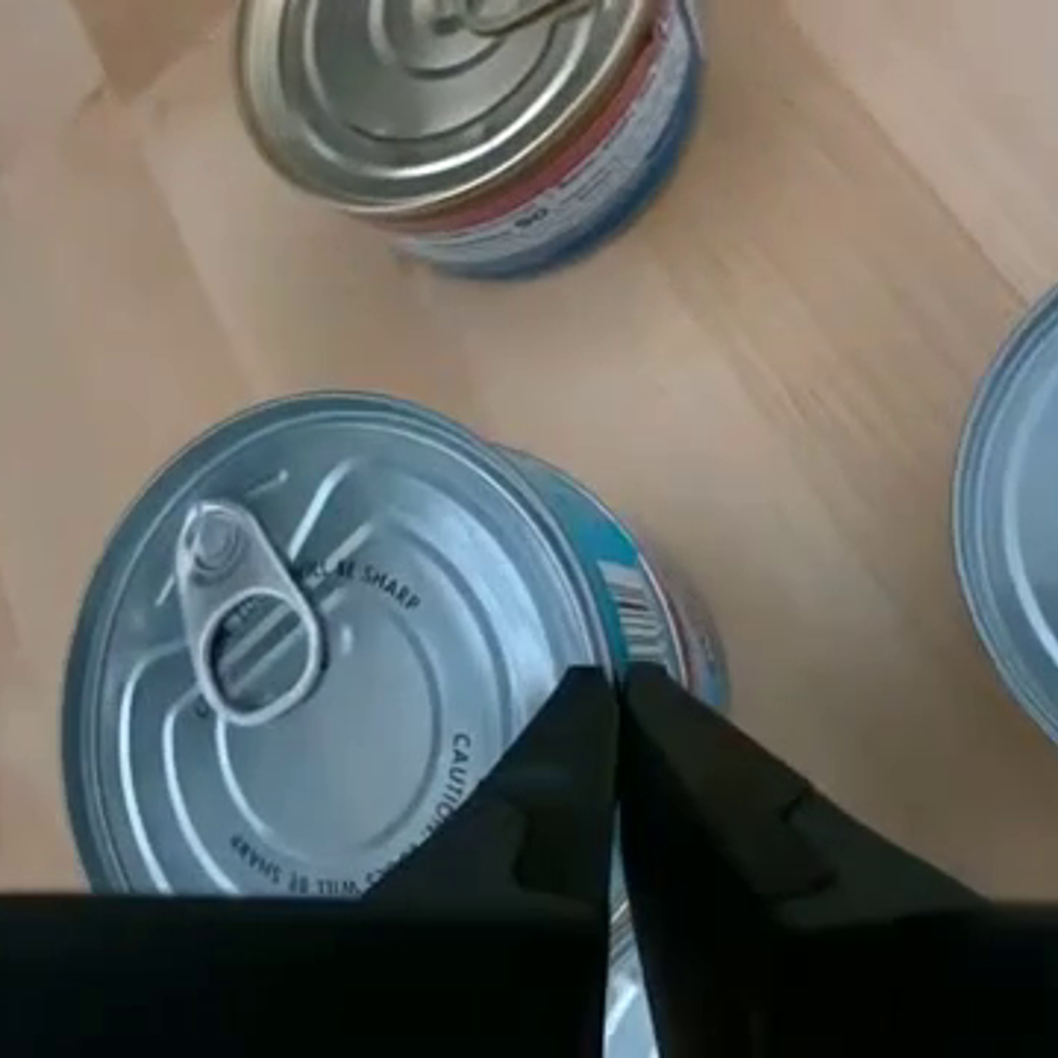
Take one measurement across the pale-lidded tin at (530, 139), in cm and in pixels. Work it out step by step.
Actual size ≈ 8.3 cm
Endpoints: (254, 139), (686, 139)
Size in pixels = 686 - 254 = 432 px
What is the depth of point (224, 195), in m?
0.238
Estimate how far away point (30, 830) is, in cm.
23.8
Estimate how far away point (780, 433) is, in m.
0.174
